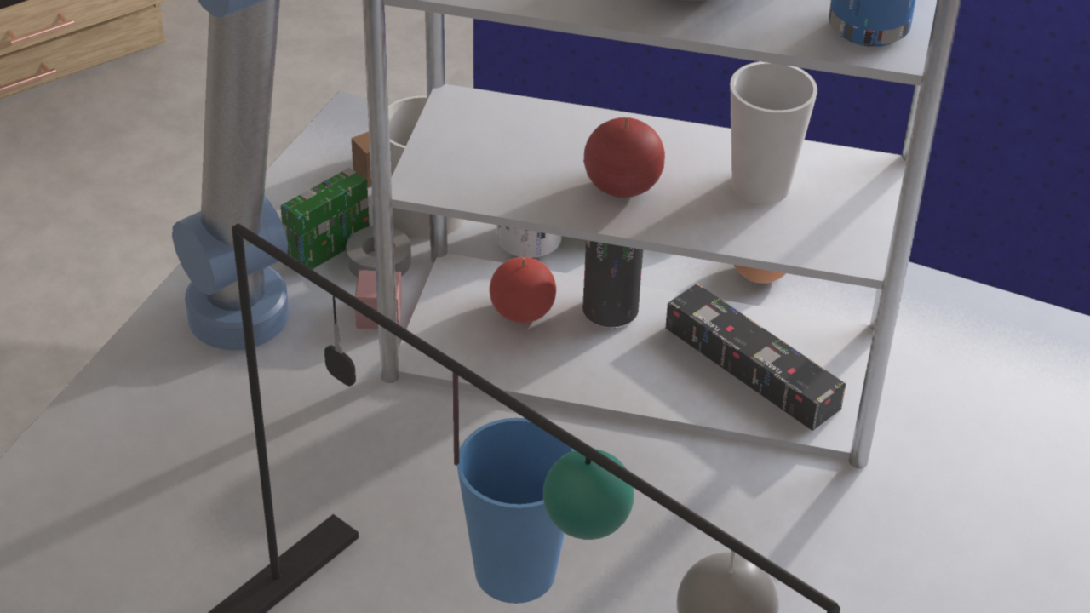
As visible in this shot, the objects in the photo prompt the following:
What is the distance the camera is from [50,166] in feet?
10.510

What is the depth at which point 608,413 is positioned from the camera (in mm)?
1715

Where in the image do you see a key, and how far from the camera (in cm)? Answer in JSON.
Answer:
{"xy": [340, 360], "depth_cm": 130.4}

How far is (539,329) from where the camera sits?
1787 mm

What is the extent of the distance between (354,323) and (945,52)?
0.661 m

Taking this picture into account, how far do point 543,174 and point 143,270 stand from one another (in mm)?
1522

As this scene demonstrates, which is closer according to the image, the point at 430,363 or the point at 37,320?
the point at 430,363

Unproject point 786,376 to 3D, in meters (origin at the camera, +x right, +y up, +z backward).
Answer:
(0.215, -0.063, -1.699)

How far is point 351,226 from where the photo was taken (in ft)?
6.112

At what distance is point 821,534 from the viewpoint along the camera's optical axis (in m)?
1.620

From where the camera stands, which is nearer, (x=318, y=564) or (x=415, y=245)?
(x=318, y=564)

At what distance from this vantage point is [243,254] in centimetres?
131.9

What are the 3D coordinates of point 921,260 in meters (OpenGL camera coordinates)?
(0.461, 0.057, -2.330)

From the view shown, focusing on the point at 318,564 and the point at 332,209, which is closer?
the point at 318,564

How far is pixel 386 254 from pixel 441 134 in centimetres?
12.0

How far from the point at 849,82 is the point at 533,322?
621mm

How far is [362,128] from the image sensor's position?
202.3cm

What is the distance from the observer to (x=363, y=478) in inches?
65.17
